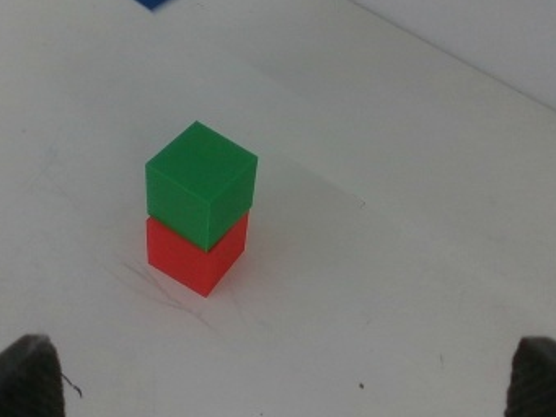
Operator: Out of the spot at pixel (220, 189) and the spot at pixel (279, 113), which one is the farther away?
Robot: The spot at pixel (279, 113).
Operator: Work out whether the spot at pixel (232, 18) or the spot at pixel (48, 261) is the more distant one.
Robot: The spot at pixel (232, 18).
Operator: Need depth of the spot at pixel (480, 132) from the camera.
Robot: 664 mm.
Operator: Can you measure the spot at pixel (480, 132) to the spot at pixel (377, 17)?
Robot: 175 mm.
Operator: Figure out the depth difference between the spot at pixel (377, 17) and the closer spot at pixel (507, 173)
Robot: 117 mm.
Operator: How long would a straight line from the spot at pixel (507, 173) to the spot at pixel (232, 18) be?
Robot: 298 mm.
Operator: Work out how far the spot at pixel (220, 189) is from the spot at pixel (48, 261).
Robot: 165 mm.
